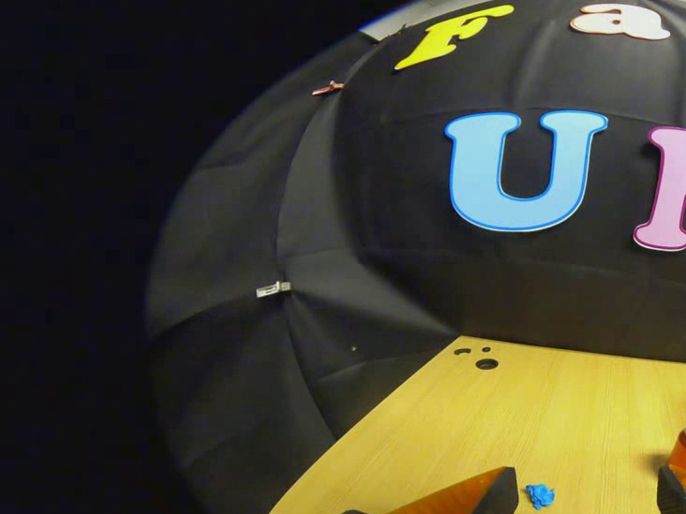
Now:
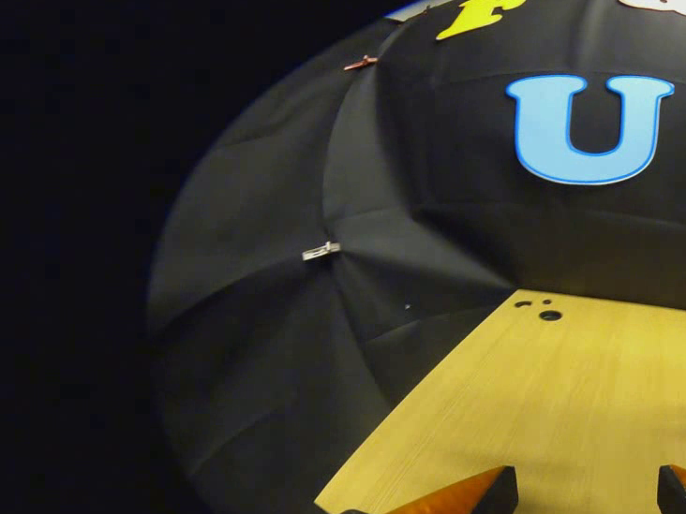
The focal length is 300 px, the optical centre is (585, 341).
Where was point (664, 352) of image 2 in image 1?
[593, 400]
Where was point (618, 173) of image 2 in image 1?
[546, 219]
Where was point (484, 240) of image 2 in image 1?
[423, 285]
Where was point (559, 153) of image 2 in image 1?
[491, 198]
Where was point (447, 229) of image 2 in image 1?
[391, 274]
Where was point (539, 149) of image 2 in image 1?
[471, 194]
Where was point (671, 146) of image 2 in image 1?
[603, 186]
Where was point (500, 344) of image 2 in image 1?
[431, 391]
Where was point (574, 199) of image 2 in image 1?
[505, 246]
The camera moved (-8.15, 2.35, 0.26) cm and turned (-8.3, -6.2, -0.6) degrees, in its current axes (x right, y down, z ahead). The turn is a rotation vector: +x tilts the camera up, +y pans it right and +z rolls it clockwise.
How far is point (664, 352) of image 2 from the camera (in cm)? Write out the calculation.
In image 1: (593, 400)
Lens distortion: too large to triangulate
Estimated depth ~ 59.3 cm
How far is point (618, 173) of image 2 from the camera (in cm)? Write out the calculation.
In image 1: (546, 219)
Lens distortion: too large to triangulate
Estimated depth ~ 52.4 cm
